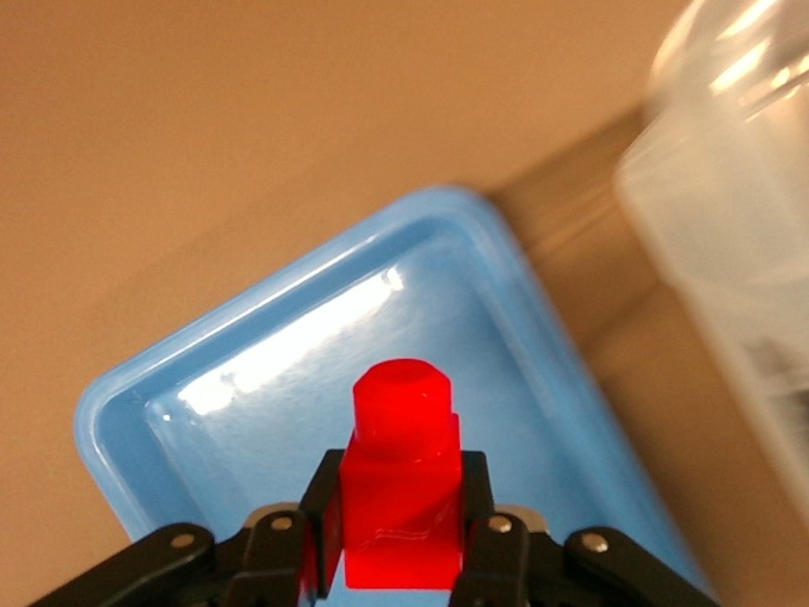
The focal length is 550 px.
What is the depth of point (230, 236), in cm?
31.6
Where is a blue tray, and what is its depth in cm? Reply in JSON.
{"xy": [237, 377], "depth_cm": 32.3}
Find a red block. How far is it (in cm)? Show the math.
Pixel: (401, 495)
Opposite edges: (400, 359), (400, 589)
Apparent size = 589 − 359 = 230 px
Physical size ≈ 5.9 cm
Depth = focal length × physical size / apparent size = 550 × 5.9 / 230 = 14.1 cm
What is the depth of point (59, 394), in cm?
33.3
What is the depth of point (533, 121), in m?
0.299
